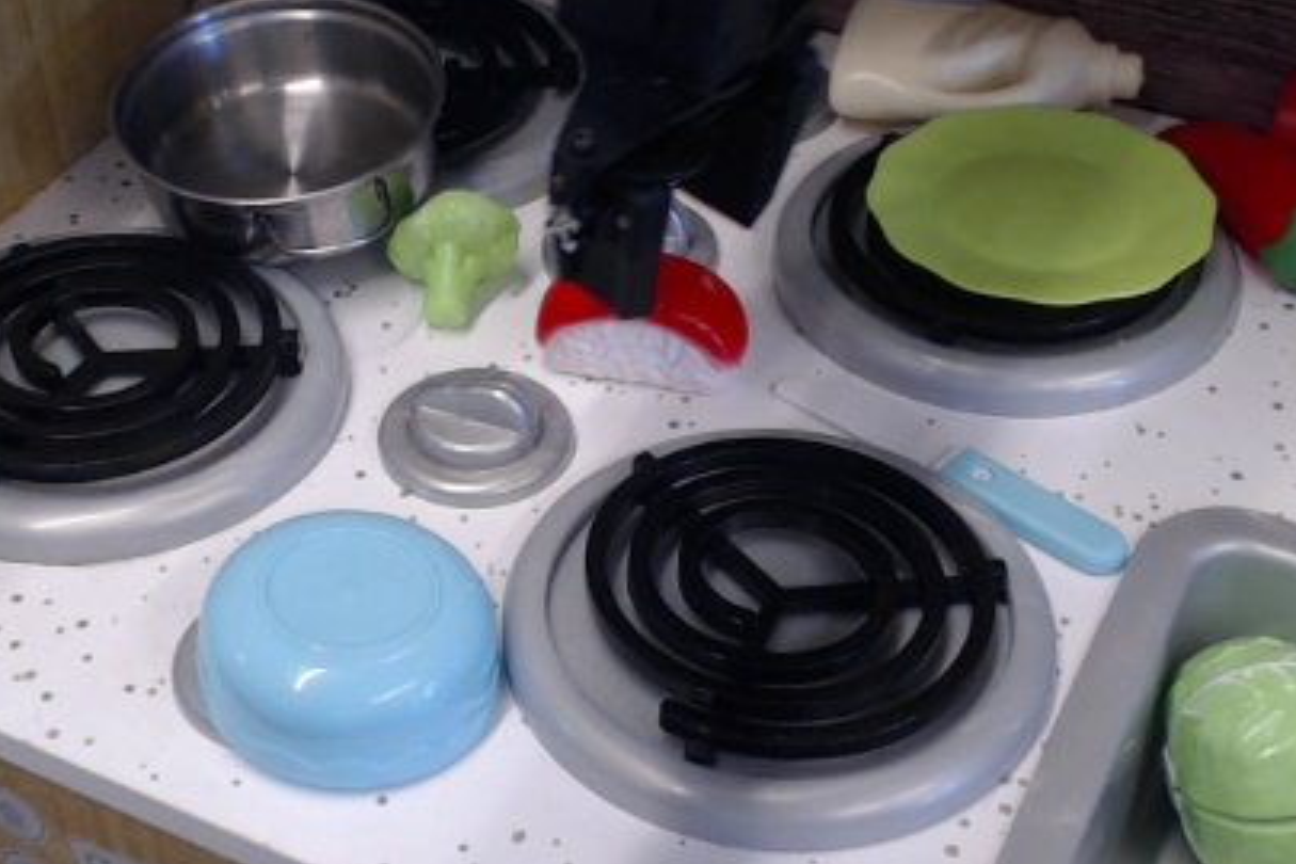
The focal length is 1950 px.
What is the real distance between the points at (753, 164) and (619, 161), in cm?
7.0
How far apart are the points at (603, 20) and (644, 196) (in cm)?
4.4
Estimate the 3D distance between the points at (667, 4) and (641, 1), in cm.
0.8
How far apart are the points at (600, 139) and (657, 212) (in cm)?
2.8
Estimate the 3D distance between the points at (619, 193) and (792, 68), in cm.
6.8
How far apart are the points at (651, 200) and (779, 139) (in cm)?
6.2
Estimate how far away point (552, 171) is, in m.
0.476
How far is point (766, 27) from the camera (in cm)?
47.1
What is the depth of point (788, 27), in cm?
48.9
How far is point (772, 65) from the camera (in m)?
0.503
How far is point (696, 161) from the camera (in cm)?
53.8
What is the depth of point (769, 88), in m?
0.503
